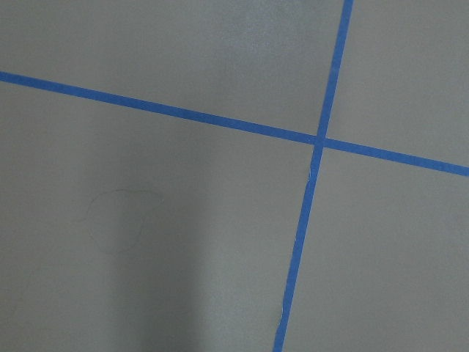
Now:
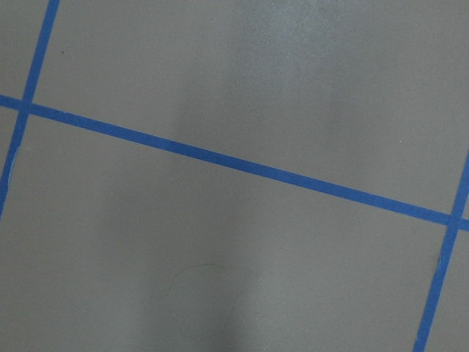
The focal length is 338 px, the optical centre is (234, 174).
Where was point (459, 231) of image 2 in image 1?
[324, 148]
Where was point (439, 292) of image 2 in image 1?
[311, 199]
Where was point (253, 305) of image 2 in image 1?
[160, 221]
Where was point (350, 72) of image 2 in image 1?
[227, 23]
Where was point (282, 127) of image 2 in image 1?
[174, 71]
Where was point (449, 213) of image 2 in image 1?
[315, 134]
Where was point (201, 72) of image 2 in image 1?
[103, 30]
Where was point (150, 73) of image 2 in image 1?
[60, 32]
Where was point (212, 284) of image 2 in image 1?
[123, 206]
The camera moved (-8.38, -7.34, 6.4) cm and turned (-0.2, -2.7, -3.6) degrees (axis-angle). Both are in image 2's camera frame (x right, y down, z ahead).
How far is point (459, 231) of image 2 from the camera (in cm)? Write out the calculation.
Match in image 1: (324, 148)
Lens distortion: small
Corrected for the turn = (324, 148) rotated by (0.2, 2.7, 3.6) degrees = (343, 153)
Shift in x = 343 − 459 = -116 px
Pixels from centre = 343 − 234 = 109 px
Depth = (focal length × move right − pixels from centre × move ahead) ÷ shift = (338 × (-8.38) − 109 × 6.4) ÷ (-116) = (-2832.44 − 697.6) ÷ (-116) = -3530.04 ÷ (-116) = 30.4 cm
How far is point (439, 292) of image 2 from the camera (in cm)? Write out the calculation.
Match in image 1: (311, 199)
Lens distortion: small
Corrected for the turn = (311, 199) rotated by (0.2, 2.7, 3.6) degrees = (326, 203)
Shift in x = 326 − 439 = -113 px
Pixels from centre = 326 − 234 = 92 px
Depth = (focal length × move right − pixels from centre × move ahead) ÷ shift = (338 × (-8.38) − 92 × 6.4) ÷ (-113) = (-2832.44 − 588.8) ÷ (-113) = -3421.24 ÷ (-113) = 30.3 cm
